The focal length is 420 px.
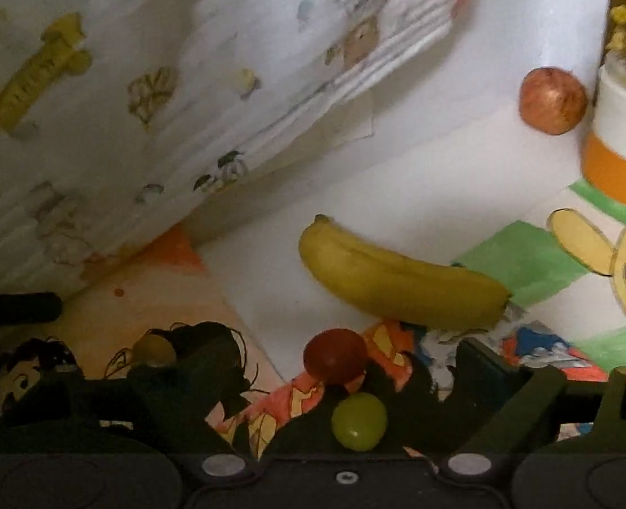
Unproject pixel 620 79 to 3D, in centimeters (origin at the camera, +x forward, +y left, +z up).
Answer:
(21.6, -21.4, 12.3)

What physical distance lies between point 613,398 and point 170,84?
228 millimetres

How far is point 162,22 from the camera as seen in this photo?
175 millimetres

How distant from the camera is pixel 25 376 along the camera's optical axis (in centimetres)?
23.3

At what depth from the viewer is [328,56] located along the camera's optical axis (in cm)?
22.5

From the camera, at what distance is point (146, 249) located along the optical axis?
0.892 ft

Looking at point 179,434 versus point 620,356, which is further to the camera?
point 620,356

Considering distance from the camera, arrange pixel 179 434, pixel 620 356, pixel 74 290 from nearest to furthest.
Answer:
pixel 179 434
pixel 620 356
pixel 74 290

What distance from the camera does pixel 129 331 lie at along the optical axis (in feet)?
0.826

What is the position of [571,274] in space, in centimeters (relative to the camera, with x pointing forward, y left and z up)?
(23.1, -16.4, -1.4)

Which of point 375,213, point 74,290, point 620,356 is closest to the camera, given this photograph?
point 620,356

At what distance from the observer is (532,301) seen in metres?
0.222

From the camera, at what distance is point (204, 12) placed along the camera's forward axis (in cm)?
19.0

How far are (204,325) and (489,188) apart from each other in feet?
0.747

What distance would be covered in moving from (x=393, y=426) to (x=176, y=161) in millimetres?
187

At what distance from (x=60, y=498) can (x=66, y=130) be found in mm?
187

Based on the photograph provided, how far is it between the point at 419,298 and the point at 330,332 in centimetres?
5.0

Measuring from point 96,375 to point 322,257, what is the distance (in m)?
0.163

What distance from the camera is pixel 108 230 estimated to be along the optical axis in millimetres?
232

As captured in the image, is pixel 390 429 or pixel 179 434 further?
pixel 390 429

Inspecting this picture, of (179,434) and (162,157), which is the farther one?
(162,157)

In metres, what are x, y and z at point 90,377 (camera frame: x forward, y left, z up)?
(0.237, 0.146, -0.080)

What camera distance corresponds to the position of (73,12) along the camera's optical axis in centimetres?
14.4
